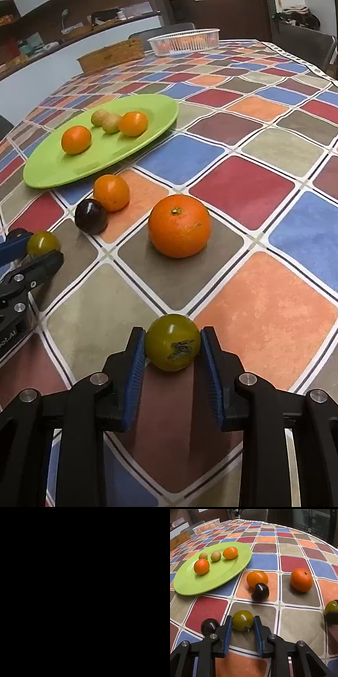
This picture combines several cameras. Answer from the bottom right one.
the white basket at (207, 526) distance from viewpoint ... 60 cm.
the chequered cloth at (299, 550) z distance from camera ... 22 cm.
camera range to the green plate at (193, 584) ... 19 cm.
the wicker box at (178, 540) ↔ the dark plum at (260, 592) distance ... 92 cm.
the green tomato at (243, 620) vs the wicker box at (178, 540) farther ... The wicker box.
